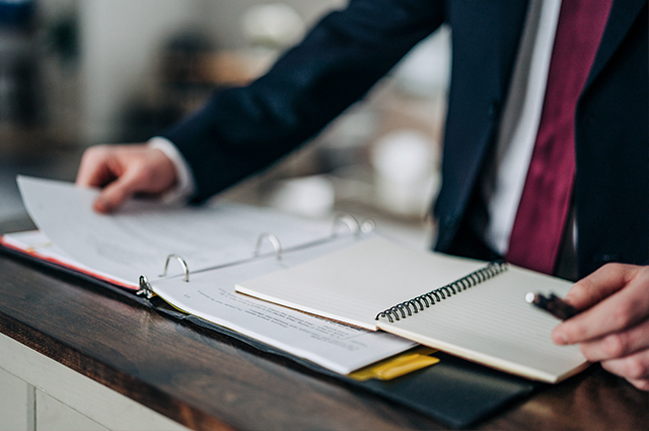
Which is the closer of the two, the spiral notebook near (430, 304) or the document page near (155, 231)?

The spiral notebook.

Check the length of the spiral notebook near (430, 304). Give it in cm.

About 28.1 cm.

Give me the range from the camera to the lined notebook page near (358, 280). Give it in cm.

About 72.4 cm.

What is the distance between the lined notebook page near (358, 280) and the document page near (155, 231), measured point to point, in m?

About 0.269 m.

